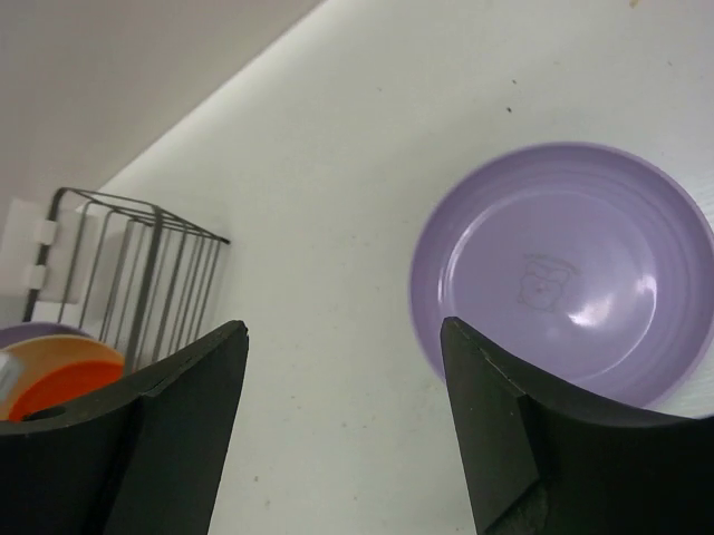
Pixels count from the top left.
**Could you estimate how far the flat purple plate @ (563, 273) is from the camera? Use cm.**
31.0 centimeters.

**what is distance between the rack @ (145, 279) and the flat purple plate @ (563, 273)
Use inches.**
14.5 inches.

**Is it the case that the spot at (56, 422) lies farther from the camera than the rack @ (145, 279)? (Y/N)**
N.

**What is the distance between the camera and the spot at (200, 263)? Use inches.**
21.3 inches.

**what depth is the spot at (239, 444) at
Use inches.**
18.6 inches.

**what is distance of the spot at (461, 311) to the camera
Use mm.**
344 millimeters.

